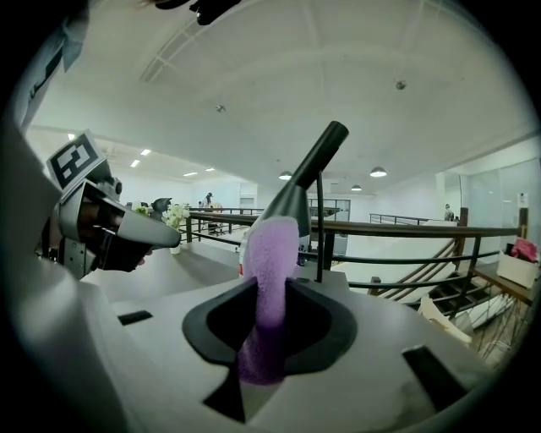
### How far away from the viewer does the point at (164, 281) sit?
A: 426 mm
B: 773 mm
A

### How far away from the viewer does the cloth located at (272, 246) sit?
A: 54 mm
B: 190 mm
C: 102 mm
C

### How far away from the viewer does the point at (331, 101) sit?
A: 2069 mm
B: 4401 mm
A

### How far away from the viewer does the point at (332, 117) sit?
A: 4508 mm
B: 2511 mm
B

